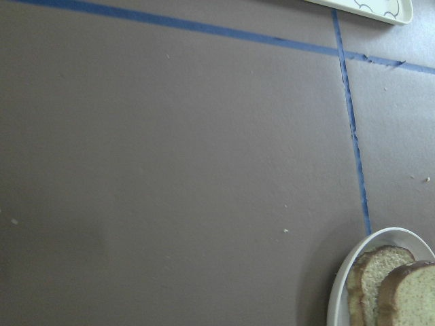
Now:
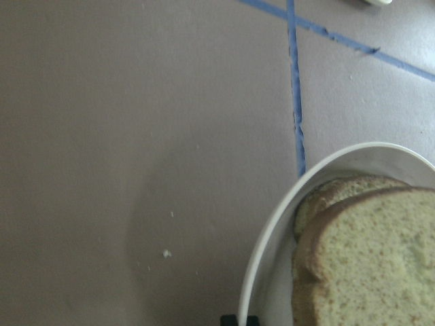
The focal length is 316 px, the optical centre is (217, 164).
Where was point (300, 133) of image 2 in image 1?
[355, 139]
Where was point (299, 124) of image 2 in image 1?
[354, 132]
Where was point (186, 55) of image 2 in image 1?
[282, 99]
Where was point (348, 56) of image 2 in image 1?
[382, 73]
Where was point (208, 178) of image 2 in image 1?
[306, 181]
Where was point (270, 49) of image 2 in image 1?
[331, 81]
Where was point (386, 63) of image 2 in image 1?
[409, 71]
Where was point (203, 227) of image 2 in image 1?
[307, 214]
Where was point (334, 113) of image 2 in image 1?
[377, 120]
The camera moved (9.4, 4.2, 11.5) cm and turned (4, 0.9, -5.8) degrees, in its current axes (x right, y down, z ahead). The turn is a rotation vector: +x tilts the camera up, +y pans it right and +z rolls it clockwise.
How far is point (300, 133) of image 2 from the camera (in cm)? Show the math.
Same point in image 1: (355, 139)
Lens distortion: small
With the camera's turn undone = (355, 139) rotated by (-4, -0.9, 5.8) degrees = (350, 175)
Parallax in x = 350 - 300 = 50 px
Pixels from centre = 350 - 217 = 133 px
Depth = (focal length × move right - pixels from centre × move ahead) / parallax = (316 × 9.4 - 133 × 11.5) / 50 = (2970.4 - 1529.5) / 50 = 1440.9 / 50 = 28.8 cm
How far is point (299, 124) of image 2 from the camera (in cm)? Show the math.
Same point in image 1: (354, 132)
Lens distortion: small
With the camera's turn undone = (354, 132) rotated by (-4, -0.9, 5.8) degrees = (349, 168)
Parallax in x = 349 - 299 = 50 px
Pixels from centre = 349 - 217 = 132 px
Depth = (focal length × move right - pixels from centre × move ahead) / parallax = (316 × 9.4 - 132 × 11.5) / 50 = (2970.4 - 1518) / 50 = 1452.4 / 50 = 29.0 cm
